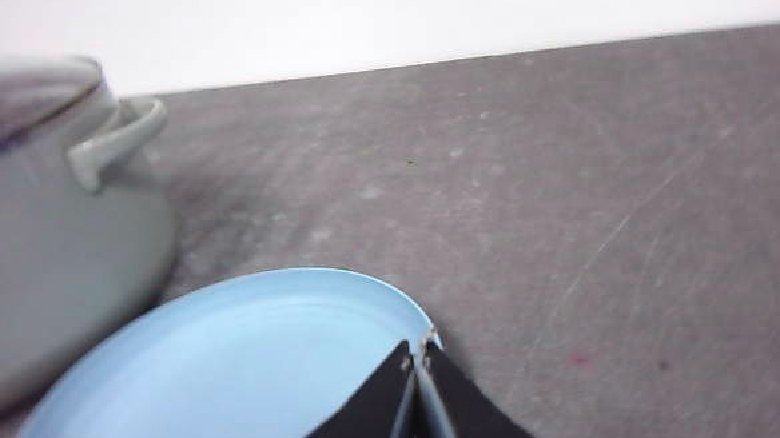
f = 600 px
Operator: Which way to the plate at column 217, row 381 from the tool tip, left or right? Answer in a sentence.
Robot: To line up with the plate at column 217, row 381, the gripper must shift left.
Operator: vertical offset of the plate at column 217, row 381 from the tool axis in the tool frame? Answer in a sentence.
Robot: In the gripper frame, the vertical correction needed to align with the plate at column 217, row 381 is 11 centimetres down.
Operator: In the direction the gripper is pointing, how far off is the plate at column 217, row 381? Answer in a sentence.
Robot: Looking down the gripper's axis, the fingertips are behind the plate at column 217, row 381 by 16 centimetres.
